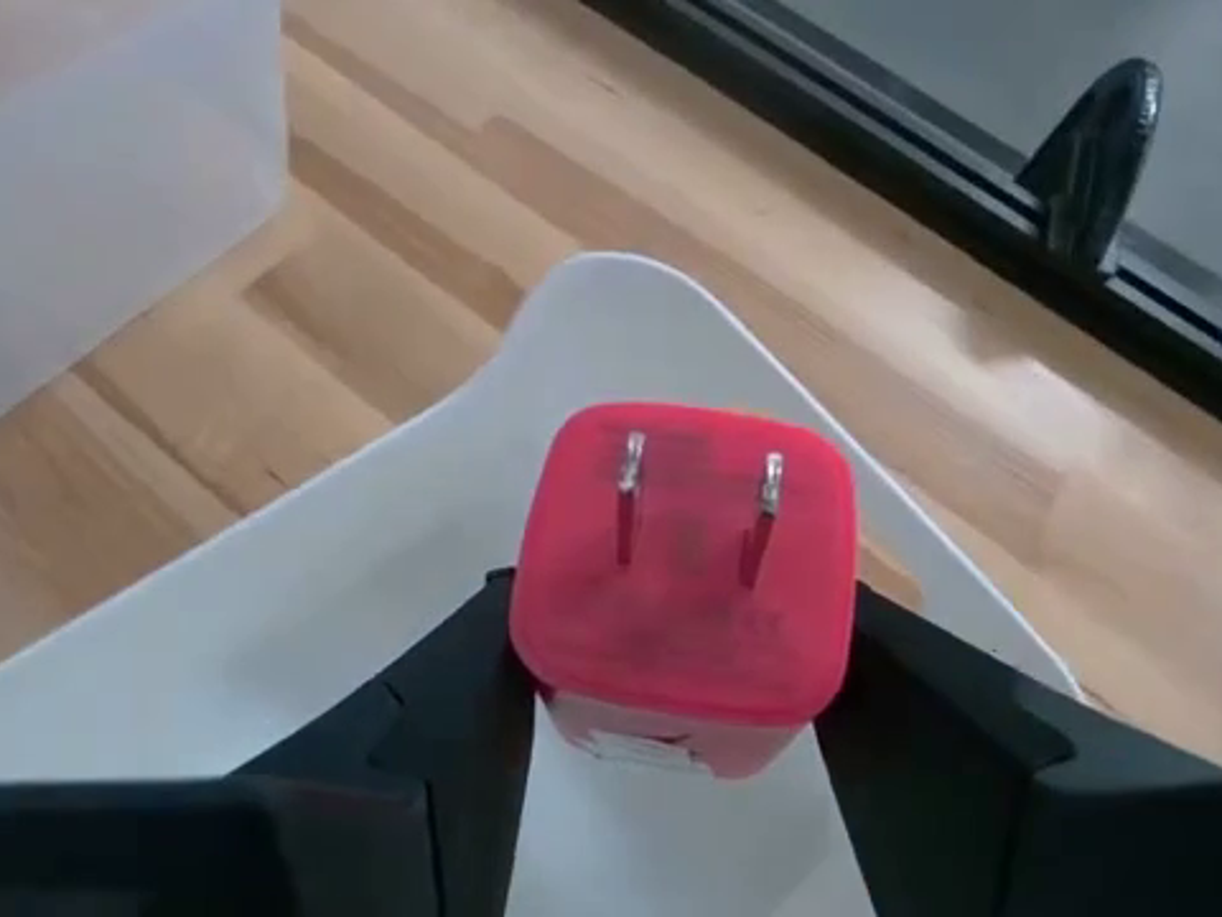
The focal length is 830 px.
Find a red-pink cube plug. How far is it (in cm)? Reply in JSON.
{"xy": [686, 574], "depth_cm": 7.7}
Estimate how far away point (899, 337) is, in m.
0.271
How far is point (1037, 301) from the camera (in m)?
0.288
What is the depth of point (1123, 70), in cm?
28.2
